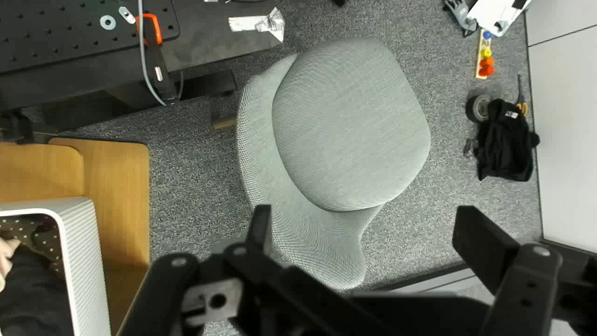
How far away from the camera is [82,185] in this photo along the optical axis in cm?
57.8

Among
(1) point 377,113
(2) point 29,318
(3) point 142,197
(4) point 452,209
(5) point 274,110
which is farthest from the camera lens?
(4) point 452,209

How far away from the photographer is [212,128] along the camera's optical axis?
1269 millimetres

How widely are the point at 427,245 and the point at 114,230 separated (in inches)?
49.96

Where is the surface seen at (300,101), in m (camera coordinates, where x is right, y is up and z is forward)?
(0.002, 0.172, 0.856)

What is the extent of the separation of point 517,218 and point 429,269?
51.9 centimetres

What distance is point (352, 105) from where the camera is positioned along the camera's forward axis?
887mm

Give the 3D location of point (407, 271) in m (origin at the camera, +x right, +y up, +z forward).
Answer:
(0.475, -0.448, 1.513)

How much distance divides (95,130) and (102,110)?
0.300ft

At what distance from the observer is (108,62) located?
484 millimetres

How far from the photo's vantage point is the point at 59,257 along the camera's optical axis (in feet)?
1.650

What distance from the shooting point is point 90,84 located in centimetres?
48.1

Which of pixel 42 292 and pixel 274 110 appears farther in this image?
pixel 274 110

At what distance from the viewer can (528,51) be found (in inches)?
62.47

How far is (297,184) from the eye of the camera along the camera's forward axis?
871mm

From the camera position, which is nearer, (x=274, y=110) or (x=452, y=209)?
(x=274, y=110)

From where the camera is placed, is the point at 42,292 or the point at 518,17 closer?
the point at 42,292

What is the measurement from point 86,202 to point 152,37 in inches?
11.02

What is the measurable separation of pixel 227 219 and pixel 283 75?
65.7 centimetres

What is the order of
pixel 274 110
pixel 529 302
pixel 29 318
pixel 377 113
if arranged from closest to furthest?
1. pixel 529 302
2. pixel 29 318
3. pixel 274 110
4. pixel 377 113

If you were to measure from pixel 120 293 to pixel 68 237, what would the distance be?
26.13 inches

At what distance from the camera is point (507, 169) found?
1528 millimetres

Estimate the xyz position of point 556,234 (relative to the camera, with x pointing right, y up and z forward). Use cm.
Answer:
(122.0, -30.5, 162.9)
